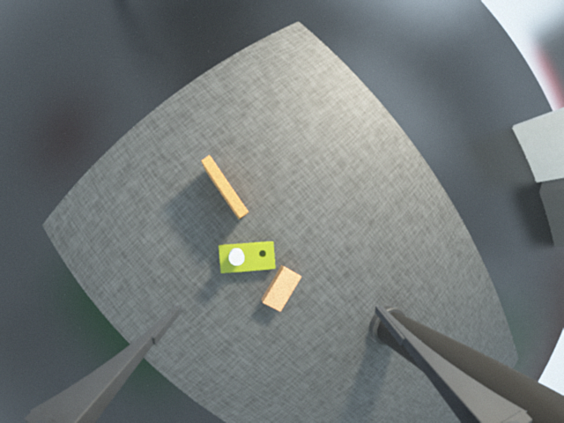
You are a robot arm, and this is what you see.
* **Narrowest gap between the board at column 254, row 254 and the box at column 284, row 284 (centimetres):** 1
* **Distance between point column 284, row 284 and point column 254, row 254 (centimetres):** 7
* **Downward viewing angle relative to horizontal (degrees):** 78
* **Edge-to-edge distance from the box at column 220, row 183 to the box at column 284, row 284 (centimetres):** 11
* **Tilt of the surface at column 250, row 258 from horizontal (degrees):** 0
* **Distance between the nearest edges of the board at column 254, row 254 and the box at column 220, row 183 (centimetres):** 4
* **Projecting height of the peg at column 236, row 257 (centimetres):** 4
